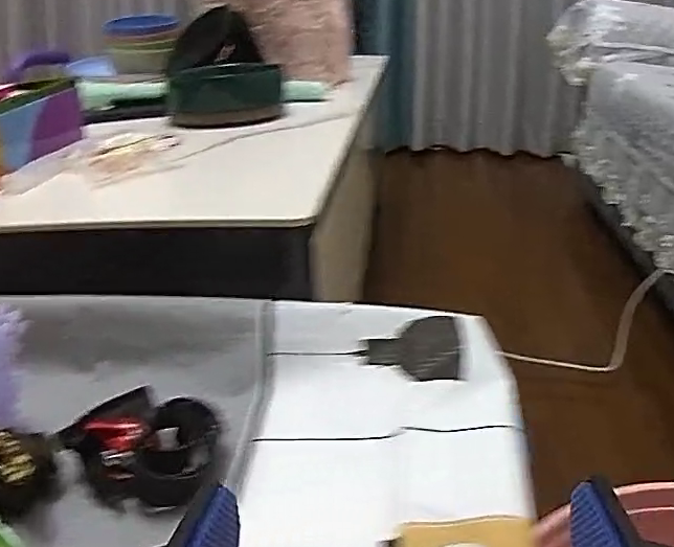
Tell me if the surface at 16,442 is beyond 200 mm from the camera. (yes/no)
yes
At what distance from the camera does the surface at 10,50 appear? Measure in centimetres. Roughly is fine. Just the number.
215
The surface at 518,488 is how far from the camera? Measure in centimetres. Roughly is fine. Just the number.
29
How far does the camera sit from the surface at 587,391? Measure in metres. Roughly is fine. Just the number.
0.90
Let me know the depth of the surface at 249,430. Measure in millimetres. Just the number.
357
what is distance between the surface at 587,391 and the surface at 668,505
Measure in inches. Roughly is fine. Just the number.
23
